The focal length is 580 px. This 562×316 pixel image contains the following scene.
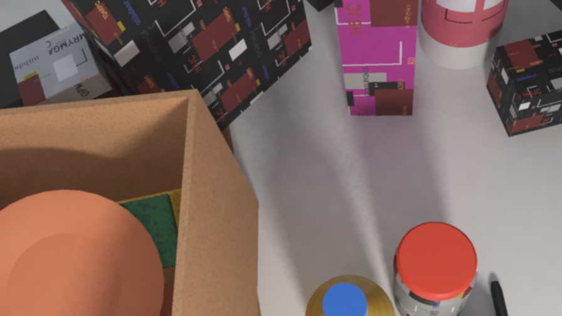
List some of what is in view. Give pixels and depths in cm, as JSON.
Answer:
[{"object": "jar", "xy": [433, 271], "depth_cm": 43.0}]

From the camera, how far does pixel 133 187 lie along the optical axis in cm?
57.0

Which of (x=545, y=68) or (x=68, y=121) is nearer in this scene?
(x=68, y=121)

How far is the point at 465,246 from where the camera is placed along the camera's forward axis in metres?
0.43

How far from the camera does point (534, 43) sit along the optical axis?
56.5 cm

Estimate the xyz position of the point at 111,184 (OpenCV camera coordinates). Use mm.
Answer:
(-166, 26, 564)

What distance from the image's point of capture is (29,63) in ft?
1.66

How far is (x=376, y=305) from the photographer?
41.9 cm

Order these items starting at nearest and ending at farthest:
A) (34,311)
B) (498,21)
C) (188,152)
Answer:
1. (188,152)
2. (34,311)
3. (498,21)

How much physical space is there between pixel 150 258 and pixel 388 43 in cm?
28.0

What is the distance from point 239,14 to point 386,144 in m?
0.21

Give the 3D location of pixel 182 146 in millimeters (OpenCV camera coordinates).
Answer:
(-84, -10, 494)

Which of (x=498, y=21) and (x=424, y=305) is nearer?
(x=424, y=305)

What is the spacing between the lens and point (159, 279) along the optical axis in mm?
452

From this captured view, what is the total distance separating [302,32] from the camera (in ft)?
2.17

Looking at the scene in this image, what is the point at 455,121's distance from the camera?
623 mm

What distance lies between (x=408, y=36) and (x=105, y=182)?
0.32 metres

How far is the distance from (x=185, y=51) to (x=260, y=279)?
0.24m
